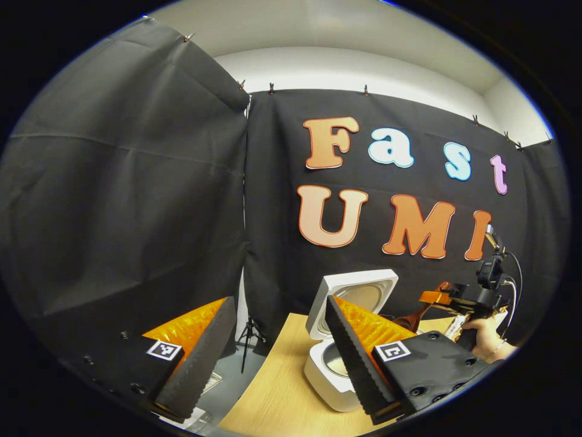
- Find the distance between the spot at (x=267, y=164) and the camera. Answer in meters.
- Somewhere near 0.967 meters.
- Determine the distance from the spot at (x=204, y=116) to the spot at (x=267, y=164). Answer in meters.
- About 0.435 meters apart.
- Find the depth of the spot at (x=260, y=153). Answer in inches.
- The spot at (x=260, y=153) sits about 38.1 inches away.
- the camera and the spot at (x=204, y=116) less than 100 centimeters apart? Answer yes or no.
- Yes.
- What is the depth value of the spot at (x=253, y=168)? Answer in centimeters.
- Roughly 98.3 centimeters.
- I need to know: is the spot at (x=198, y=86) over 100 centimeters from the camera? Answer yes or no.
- No.
